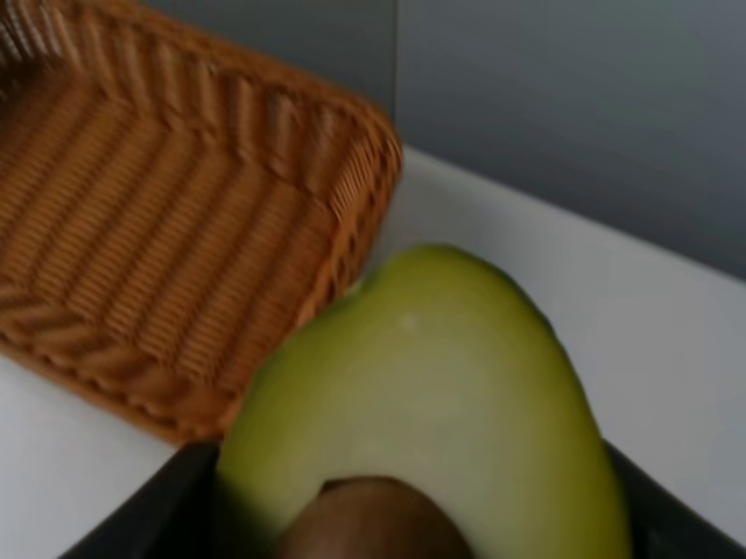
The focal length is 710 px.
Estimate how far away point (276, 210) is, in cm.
42.3
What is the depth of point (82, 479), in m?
0.38
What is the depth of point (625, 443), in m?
0.39
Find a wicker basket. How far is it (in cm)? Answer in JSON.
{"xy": [150, 257], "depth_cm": 41.7}
